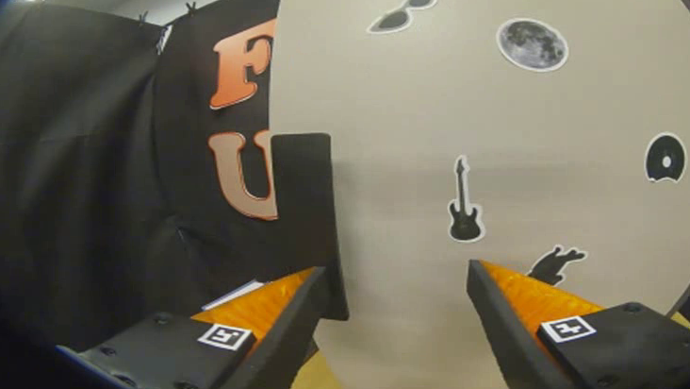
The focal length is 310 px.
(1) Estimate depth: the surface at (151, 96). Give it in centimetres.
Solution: About 108.1 centimetres.
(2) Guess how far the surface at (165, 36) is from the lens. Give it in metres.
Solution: About 1.098 metres.
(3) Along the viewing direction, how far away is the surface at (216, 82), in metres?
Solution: About 0.999 metres.
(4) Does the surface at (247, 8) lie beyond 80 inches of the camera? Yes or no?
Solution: No.
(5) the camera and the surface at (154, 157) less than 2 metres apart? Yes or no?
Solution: Yes.
